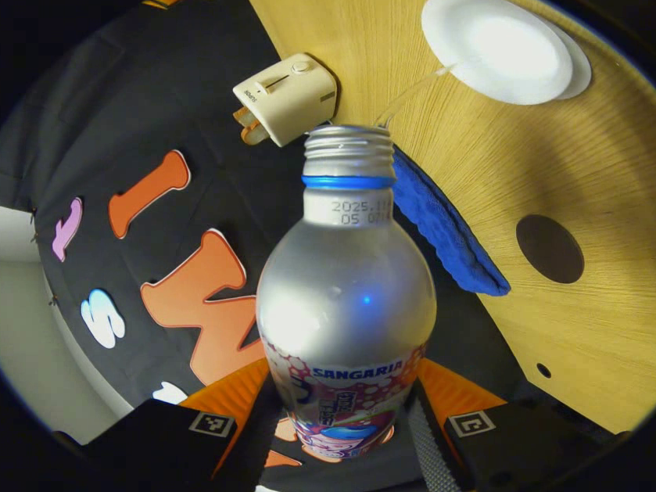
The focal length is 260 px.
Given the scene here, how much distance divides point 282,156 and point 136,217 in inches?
18.07

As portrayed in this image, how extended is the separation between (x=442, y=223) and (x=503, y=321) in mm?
300

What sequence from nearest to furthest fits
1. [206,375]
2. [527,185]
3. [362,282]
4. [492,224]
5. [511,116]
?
[362,282] < [511,116] < [527,185] < [492,224] < [206,375]

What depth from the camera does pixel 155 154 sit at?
0.493 metres

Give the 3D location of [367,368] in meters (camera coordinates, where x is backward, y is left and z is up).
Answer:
(-0.071, -0.012, -0.044)

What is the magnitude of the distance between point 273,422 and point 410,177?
387 millimetres

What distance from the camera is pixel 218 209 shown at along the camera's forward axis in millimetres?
555

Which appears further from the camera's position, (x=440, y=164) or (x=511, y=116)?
(x=440, y=164)

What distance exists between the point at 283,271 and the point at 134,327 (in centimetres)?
75.9

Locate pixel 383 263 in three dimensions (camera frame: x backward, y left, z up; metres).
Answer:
(-0.075, -0.017, -0.006)

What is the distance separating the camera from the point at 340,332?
6.8 cm

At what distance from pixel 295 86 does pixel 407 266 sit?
40.5 cm

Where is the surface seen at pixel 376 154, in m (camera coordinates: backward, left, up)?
(-0.074, -0.015, 0.033)

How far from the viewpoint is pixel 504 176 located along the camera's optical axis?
0.681 feet

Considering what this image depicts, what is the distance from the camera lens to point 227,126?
0.515 m

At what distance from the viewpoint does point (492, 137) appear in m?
0.185

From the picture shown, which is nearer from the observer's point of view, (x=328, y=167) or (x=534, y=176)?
(x=328, y=167)

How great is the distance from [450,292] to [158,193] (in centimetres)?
75.4

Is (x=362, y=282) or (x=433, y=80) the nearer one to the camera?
(x=362, y=282)

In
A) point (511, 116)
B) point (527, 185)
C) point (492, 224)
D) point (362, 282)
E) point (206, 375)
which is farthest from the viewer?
point (206, 375)

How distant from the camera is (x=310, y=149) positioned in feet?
0.260

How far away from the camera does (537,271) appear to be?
9.46 inches

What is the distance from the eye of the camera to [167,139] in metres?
0.487
